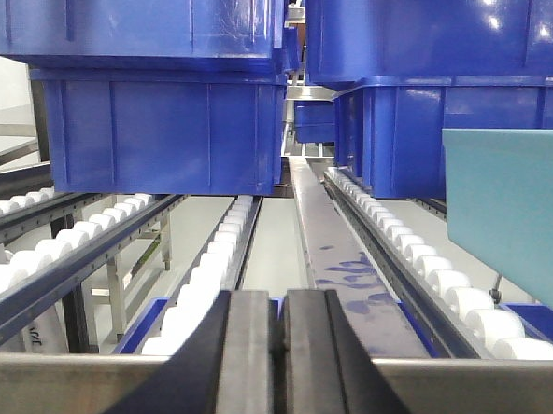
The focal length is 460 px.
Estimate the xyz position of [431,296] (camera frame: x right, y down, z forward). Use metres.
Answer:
(0.112, 0.064, 0.340)

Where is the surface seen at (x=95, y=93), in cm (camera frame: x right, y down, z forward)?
(-25.1, -15.8, 63.4)

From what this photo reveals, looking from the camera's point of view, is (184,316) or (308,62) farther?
(308,62)

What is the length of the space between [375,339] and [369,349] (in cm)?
1.1

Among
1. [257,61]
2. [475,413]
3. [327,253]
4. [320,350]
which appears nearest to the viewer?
[320,350]

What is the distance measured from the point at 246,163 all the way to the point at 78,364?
0.51 metres

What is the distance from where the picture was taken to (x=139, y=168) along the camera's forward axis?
0.66m

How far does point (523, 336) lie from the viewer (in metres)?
0.25

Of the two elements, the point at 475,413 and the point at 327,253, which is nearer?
the point at 475,413

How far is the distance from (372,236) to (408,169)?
0.16 m

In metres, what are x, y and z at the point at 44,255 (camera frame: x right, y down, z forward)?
(-0.195, 0.040, 0.390)

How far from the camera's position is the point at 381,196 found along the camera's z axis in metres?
0.67

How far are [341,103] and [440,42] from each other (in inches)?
13.20

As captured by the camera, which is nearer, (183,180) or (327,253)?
(327,253)

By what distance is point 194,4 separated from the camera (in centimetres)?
52.8

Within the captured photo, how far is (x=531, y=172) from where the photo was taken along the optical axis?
29.8cm

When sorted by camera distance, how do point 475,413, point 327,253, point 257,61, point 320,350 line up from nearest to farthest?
1. point 320,350
2. point 475,413
3. point 327,253
4. point 257,61

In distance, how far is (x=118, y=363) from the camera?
166mm

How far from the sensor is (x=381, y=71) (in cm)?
68.9

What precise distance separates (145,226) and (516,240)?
1.391ft

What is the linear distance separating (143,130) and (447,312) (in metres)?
0.48

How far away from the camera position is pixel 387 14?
674mm

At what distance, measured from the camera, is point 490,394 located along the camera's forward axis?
0.532 feet
